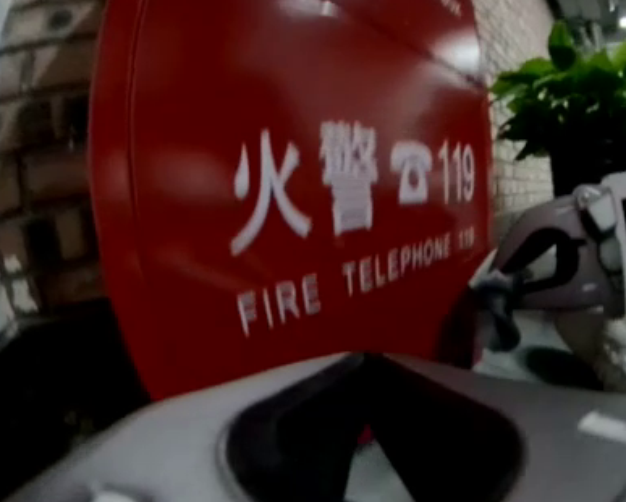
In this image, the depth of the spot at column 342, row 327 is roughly 5.9 inches.
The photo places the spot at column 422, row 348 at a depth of 8.0 inches.
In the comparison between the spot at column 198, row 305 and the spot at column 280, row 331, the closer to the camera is the spot at column 198, row 305.
